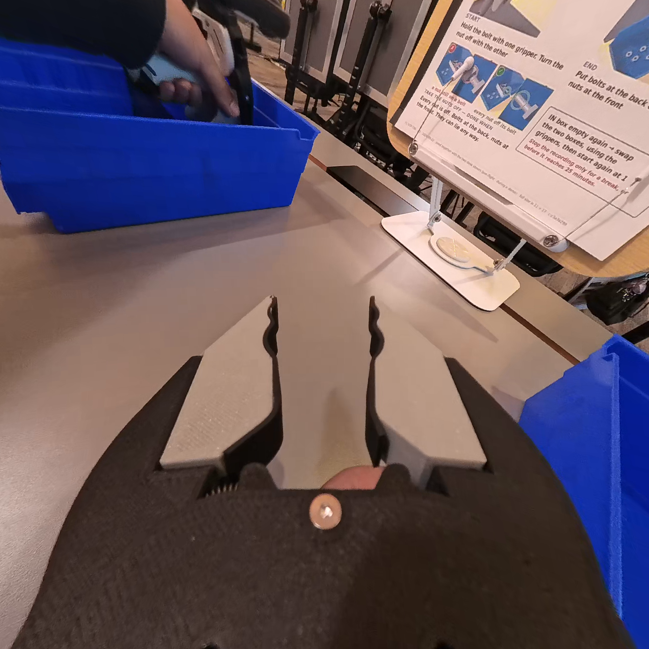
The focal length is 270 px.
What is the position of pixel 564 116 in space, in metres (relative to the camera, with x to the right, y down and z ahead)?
(0.228, -0.198, 0.259)

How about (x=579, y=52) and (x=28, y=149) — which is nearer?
(x=28, y=149)

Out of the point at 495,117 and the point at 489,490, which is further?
the point at 495,117

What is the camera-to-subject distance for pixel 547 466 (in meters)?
0.06

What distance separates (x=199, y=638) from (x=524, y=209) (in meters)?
0.38

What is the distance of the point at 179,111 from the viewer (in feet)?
1.26

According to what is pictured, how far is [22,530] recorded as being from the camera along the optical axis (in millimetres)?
133

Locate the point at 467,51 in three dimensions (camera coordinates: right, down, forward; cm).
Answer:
(15.5, -29.5, 29.4)

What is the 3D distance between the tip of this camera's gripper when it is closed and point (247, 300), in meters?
0.14

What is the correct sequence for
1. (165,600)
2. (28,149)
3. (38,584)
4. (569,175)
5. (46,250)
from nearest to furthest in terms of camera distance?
(165,600)
(38,584)
(28,149)
(46,250)
(569,175)

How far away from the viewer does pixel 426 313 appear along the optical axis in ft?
1.12

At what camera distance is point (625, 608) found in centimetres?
19.1

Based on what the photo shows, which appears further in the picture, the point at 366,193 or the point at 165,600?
the point at 366,193

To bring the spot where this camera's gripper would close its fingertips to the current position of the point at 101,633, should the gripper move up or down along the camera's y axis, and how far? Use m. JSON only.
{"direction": "down", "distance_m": 0.057}

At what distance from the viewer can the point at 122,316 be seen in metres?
0.22

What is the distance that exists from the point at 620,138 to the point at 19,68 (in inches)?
23.08

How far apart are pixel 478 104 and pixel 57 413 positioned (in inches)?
18.21

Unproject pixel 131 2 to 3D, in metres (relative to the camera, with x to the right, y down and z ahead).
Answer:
(-0.152, -0.254, 0.214)

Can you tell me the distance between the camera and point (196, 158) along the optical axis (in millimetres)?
263

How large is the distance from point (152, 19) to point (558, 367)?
0.56 m

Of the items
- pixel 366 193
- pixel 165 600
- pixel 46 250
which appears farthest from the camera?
pixel 366 193

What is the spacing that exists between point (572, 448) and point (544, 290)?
412 millimetres

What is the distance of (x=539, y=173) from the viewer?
0.28 meters

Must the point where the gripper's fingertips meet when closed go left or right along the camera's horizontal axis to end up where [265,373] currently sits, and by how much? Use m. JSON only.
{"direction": "left", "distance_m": 0.018}

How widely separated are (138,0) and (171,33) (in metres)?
0.04

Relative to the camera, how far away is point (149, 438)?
66 mm

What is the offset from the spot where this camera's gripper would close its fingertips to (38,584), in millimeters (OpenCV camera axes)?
(-130, 133, -28)
